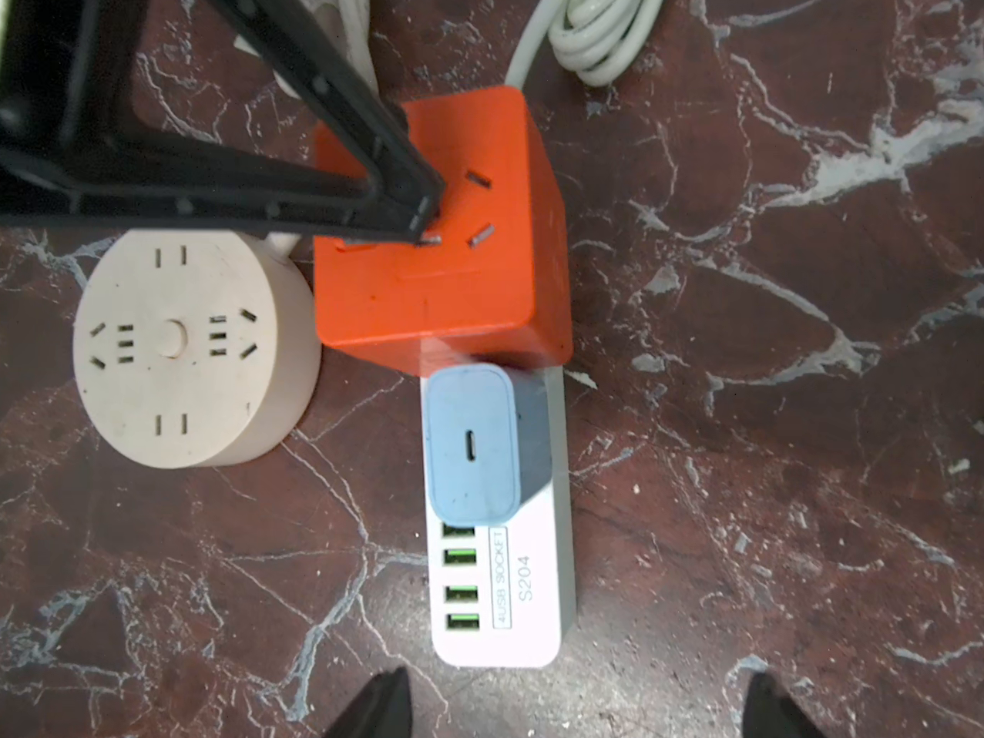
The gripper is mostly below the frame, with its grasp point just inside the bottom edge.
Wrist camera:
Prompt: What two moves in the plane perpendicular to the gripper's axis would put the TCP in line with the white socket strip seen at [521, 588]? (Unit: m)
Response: left 0.018, down 0.051

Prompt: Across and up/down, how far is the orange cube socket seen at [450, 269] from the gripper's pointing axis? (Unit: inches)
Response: left 1.2, up 2.3

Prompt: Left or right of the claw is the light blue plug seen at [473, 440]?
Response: left

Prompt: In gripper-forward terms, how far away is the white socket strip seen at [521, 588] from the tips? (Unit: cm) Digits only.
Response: 7.7

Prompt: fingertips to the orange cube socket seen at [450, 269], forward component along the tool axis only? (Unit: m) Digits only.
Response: 0.068

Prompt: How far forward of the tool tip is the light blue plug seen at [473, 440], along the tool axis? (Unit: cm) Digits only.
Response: 6.6

